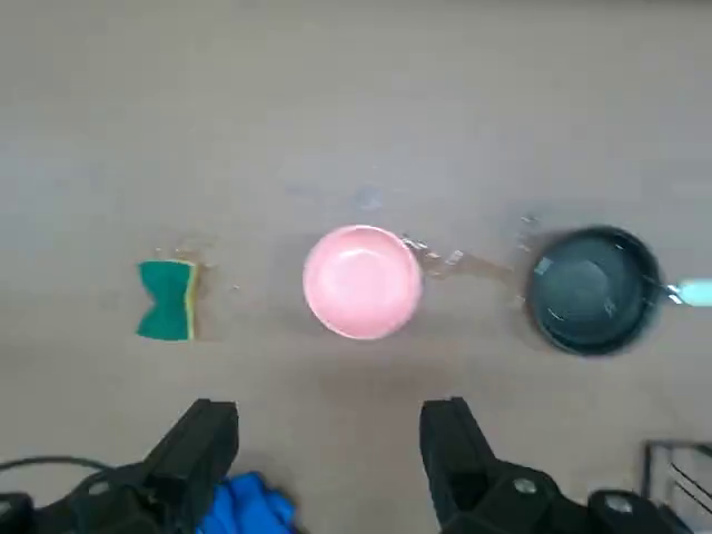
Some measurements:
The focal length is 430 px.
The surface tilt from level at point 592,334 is 26 degrees.
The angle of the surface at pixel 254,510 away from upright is 77 degrees.
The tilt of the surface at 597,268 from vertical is 89 degrees.
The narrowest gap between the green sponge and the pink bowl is 14.4 centimetres.
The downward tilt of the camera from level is 86 degrees.
